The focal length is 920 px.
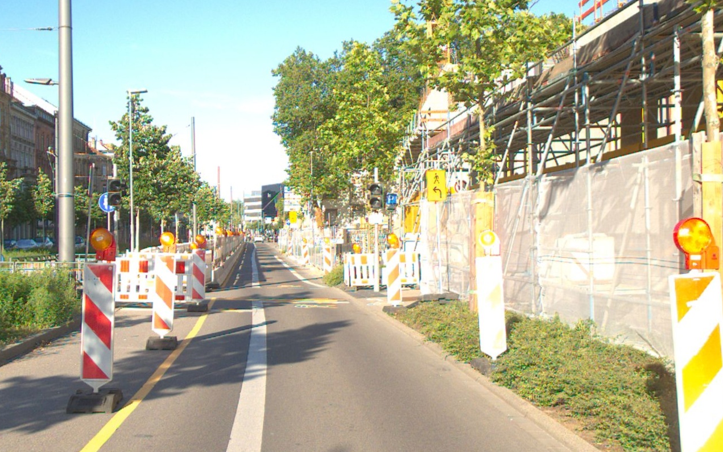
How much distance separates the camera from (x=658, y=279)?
9.59 meters

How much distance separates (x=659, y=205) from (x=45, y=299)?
9.23 metres

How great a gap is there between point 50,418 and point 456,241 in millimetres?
13023

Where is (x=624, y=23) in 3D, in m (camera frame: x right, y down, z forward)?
(3.47, -2.55, 12.41)

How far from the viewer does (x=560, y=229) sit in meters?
12.8

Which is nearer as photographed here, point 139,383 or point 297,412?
point 297,412

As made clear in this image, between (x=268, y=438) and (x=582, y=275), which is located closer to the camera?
(x=268, y=438)

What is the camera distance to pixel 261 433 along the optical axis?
7200 mm

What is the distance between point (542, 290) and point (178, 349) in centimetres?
533

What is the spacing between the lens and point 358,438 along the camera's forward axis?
712 cm

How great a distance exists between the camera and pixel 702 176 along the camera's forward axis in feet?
24.5

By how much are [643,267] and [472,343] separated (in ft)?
7.32

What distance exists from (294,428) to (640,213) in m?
4.72

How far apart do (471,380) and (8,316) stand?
7.73m

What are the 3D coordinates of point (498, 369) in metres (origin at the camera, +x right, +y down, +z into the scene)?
(1.53, 1.53, 10.39)

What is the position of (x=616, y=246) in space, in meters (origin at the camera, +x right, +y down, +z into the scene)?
(3.46, 0.27, 12.65)

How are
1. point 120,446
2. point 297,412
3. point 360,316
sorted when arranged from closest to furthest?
1. point 120,446
2. point 297,412
3. point 360,316

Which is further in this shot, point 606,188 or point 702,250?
point 606,188

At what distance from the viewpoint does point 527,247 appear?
14311 millimetres

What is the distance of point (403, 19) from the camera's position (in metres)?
15.5

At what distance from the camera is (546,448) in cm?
683

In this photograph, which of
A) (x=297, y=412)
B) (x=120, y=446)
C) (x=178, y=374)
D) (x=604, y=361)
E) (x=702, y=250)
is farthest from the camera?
(x=178, y=374)

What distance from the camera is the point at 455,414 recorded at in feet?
26.8
